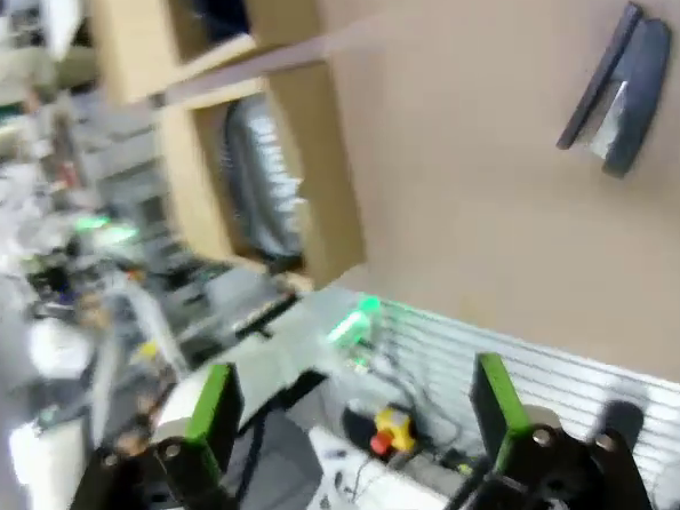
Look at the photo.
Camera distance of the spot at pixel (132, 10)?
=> 47.2 cm.
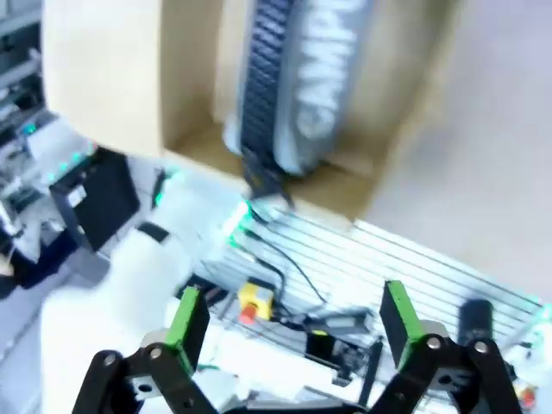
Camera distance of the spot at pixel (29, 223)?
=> 174.7 cm.
